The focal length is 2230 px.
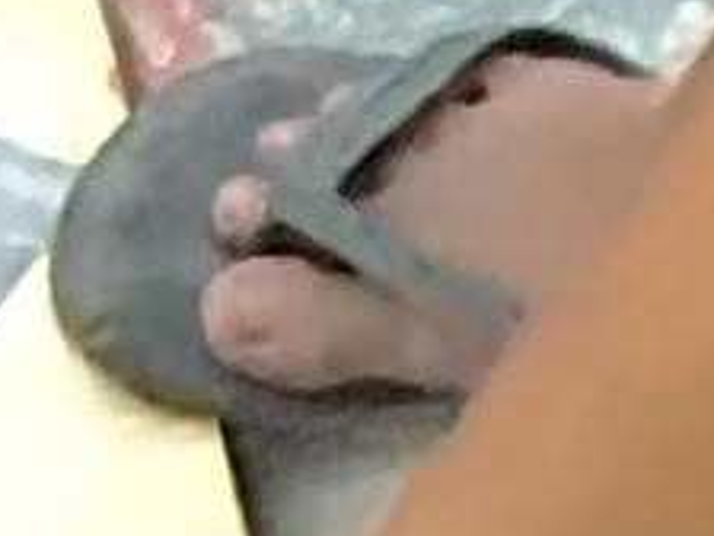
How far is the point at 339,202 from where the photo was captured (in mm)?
583

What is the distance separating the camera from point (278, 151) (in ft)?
2.018

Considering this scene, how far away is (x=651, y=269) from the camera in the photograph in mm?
304

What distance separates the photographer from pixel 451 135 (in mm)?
618

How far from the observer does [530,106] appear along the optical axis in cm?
62.3

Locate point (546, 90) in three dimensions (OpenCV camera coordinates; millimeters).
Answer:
(53, -50, 625)

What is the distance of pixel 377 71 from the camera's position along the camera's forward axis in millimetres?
642

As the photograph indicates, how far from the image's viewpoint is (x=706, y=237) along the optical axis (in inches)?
11.77

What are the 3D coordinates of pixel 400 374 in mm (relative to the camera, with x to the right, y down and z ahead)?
(11, 28, 590)

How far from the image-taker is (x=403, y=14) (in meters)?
0.700

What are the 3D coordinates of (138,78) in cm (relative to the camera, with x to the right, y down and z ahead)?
(-6.4, -5.6, 65.7)

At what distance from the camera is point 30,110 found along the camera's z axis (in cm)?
64.8
